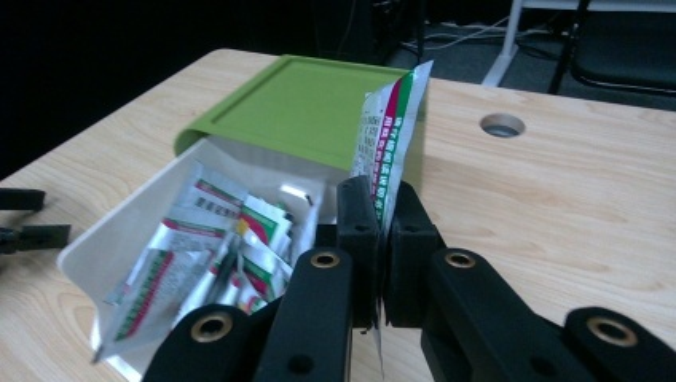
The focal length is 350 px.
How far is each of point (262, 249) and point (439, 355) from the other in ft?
0.62

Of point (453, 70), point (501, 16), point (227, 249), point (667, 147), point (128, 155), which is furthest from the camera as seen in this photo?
point (501, 16)

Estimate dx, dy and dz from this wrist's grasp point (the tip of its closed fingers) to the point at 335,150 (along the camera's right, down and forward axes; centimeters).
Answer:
(-1.0, -3.1, 9.8)

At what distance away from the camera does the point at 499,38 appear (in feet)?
6.06

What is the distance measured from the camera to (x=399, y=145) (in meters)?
0.09

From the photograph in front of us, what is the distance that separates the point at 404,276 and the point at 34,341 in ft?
1.15

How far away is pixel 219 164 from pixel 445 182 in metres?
0.22

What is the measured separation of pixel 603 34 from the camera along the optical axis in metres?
0.92

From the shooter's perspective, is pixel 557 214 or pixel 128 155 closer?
pixel 557 214

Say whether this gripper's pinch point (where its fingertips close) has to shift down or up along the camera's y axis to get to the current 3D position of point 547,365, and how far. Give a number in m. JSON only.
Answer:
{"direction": "down", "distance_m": 0.017}

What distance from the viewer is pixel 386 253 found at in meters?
0.09

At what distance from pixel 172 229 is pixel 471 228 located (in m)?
0.24

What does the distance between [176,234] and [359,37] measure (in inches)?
58.38

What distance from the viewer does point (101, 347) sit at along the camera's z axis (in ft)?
0.64

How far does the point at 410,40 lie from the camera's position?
1.96 meters

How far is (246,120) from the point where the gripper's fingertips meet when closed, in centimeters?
16.6

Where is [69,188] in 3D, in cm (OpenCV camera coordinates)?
(-33.1, -0.2, 42.4)

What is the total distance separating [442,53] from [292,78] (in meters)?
1.78

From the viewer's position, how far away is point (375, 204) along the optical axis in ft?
0.30

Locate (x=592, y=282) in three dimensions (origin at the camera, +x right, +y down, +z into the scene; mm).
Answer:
(193, 70, 261)

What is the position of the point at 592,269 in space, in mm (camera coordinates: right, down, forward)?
(199, 62, 268)

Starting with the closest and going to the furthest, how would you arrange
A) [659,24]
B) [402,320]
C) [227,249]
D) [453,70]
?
[402,320]
[227,249]
[659,24]
[453,70]

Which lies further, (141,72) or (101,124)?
(141,72)

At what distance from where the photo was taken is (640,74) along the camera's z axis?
76.8 cm

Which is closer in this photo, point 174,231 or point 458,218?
point 174,231

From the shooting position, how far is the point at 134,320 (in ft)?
0.69

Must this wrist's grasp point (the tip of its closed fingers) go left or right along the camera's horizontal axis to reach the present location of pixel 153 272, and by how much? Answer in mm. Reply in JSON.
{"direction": "left", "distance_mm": 120}
